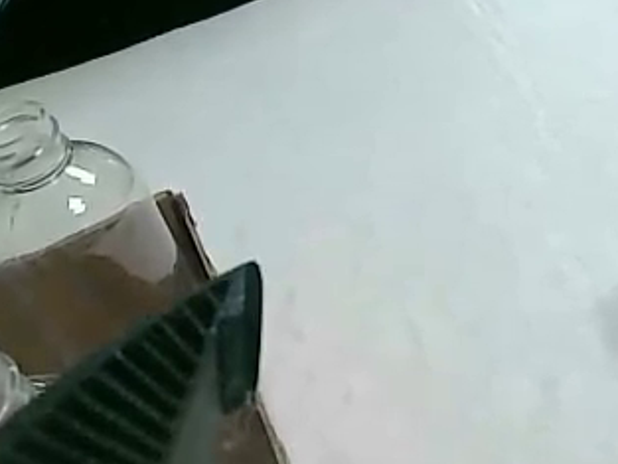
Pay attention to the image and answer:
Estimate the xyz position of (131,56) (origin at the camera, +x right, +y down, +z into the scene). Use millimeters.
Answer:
(-98, -97, 486)

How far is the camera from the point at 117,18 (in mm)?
685

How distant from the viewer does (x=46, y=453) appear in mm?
94

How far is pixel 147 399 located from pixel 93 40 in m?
0.63

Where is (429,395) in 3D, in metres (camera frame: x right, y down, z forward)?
(0.036, 0.049, 0.274)

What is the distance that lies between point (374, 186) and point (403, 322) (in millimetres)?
71

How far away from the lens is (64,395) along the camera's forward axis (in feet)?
0.33

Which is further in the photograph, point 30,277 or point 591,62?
point 591,62

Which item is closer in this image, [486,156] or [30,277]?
[30,277]

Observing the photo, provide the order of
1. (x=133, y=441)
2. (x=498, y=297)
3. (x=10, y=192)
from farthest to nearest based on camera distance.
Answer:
(x=498, y=297) → (x=10, y=192) → (x=133, y=441)

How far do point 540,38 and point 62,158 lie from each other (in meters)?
0.24

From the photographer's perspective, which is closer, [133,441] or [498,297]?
[133,441]

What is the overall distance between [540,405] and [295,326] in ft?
0.29

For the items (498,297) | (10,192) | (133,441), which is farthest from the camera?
(498,297)

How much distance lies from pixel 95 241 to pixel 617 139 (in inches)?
7.85

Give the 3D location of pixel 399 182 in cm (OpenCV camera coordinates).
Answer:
(3.5, -1.9, 34.6)

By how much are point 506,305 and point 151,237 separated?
0.12 metres

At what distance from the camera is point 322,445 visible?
27.3 cm

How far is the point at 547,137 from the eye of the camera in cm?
33.9

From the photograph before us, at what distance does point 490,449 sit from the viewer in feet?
0.84

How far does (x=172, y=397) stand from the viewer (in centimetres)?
10.5

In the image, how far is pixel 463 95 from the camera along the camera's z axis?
1.224 ft

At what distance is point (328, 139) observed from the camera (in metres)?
0.38
